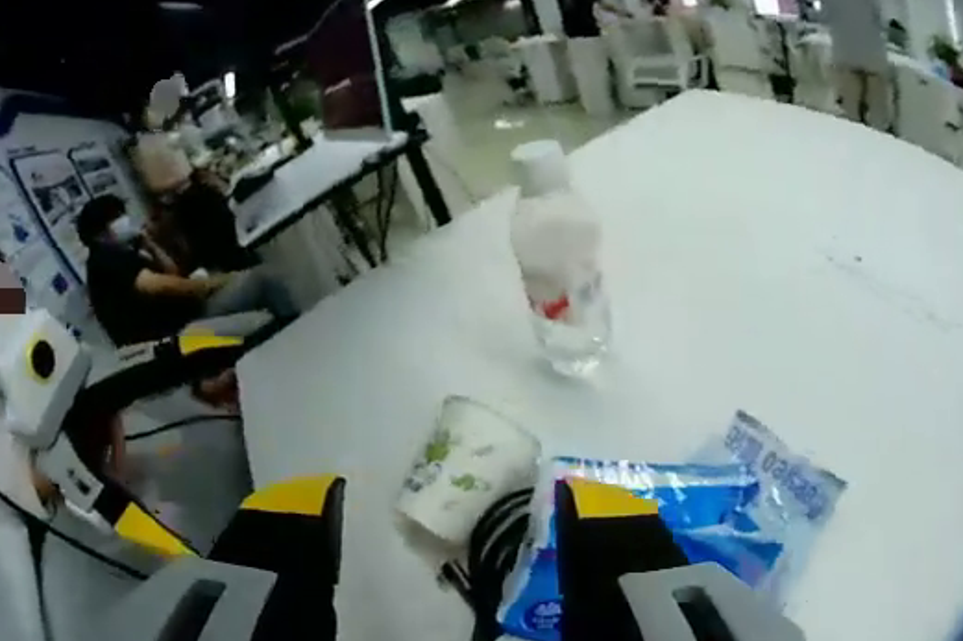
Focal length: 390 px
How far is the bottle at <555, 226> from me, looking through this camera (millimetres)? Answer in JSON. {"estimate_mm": 223}
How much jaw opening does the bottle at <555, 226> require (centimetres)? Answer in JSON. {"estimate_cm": 5.2}
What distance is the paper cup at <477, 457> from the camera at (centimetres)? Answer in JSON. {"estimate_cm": 20.9}
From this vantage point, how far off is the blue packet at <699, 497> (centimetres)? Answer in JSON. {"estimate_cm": 15.2}
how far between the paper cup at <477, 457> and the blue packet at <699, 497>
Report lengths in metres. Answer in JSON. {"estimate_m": 0.130}
